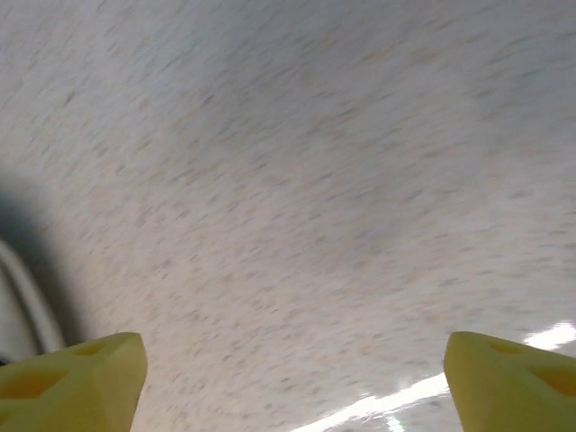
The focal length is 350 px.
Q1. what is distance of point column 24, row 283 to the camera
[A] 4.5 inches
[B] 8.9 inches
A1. B

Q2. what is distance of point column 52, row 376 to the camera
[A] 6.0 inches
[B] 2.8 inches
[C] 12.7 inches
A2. B

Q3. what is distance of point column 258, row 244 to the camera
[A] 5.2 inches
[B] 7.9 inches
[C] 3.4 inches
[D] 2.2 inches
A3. B

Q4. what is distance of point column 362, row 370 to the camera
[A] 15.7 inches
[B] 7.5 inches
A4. B

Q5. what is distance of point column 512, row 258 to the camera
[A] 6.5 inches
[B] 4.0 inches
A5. A

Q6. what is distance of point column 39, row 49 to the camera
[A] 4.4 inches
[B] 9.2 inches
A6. B

